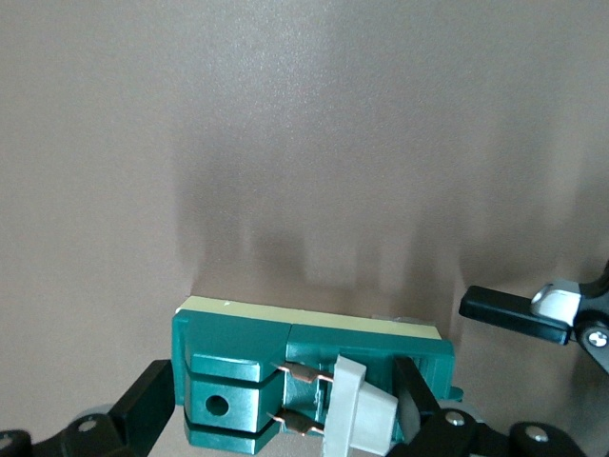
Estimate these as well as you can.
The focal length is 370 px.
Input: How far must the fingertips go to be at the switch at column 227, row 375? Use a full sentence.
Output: From the fingertips, the distance to the switch at column 227, row 375 comes to 37mm.
